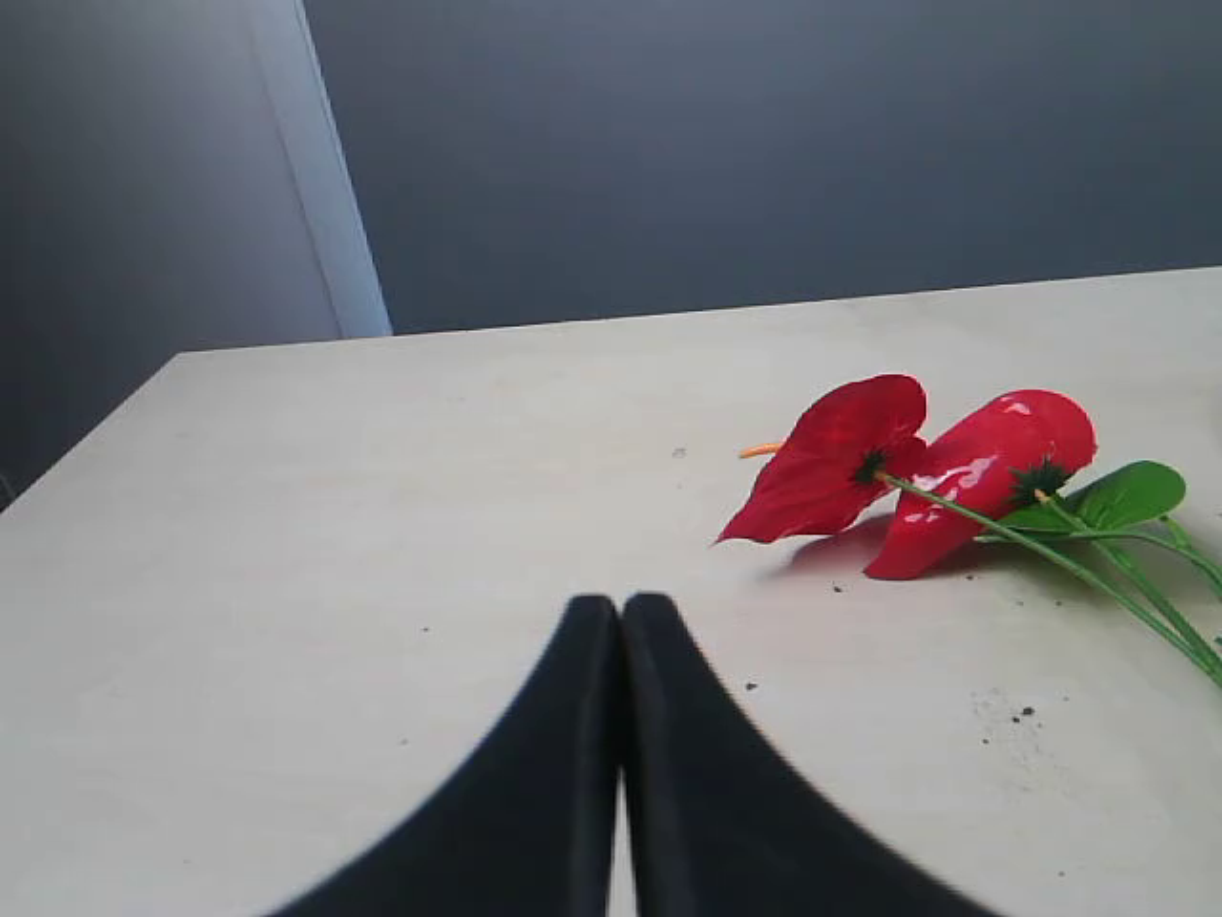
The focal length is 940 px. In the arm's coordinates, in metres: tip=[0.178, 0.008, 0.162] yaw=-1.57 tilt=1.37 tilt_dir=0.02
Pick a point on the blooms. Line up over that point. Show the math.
Blooms: at (898, 469)
Going straight down, the gripper lands: below the picture
Gap right in the picture ≈ 0.116 m
Gap up in the picture ≈ 0.263 m
Picture right, in the arm's axes = (cos(yaw), sin(yaw)) = (cos(-1.57), sin(-1.57)) = (0.001, -1.000)
Picture up, in the arm's axes = (-sin(yaw), cos(yaw)) = (1.000, 0.001)
Move = gap right · picture right + gap up · picture up = 0.116 · (0.001, -1.000) + 0.263 · (1.000, 0.001) = (0.263, -0.116) m
Target = tip + move = (0.178, 0.008) + (0.263, -0.116) = (0.441, -0.108) m
Distance to move = √(0.263² + (-0.116)²) = 0.287 m
Lined up to begin with (within 0.02 m)? 0.287 ≥ 0.02, so no
